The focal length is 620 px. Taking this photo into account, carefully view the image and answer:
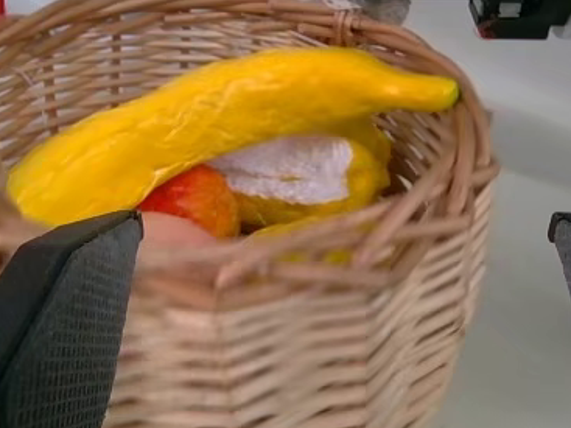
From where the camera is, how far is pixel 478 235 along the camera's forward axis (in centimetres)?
17.2

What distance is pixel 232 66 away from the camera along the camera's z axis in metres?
0.227

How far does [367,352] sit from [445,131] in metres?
0.080

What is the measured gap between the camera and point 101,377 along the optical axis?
8.6 cm

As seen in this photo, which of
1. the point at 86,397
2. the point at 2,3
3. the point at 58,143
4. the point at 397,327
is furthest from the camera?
the point at 58,143

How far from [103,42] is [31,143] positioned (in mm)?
56

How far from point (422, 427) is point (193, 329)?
0.385ft

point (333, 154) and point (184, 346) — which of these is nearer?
point (184, 346)

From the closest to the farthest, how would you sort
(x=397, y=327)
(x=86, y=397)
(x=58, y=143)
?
(x=86, y=397), (x=397, y=327), (x=58, y=143)

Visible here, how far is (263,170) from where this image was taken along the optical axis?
0.249 m

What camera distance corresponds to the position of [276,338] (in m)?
0.145

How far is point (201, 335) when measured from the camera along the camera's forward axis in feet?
0.459

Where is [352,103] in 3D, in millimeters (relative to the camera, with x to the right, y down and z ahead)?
(24, -40, 220)

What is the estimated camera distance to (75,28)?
0.878 ft

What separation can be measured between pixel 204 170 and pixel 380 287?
11.1cm

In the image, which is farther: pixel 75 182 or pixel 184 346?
pixel 75 182

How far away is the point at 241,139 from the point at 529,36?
0.433 feet

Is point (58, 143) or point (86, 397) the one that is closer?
point (86, 397)

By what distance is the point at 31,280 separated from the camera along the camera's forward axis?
0.072 meters

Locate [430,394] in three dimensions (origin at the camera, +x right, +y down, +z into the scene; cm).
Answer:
(4.8, 6.0, 20.4)

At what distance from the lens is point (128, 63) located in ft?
0.941

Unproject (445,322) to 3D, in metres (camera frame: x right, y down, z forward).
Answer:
(0.047, 0.032, 0.180)

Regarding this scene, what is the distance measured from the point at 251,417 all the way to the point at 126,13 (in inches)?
7.68
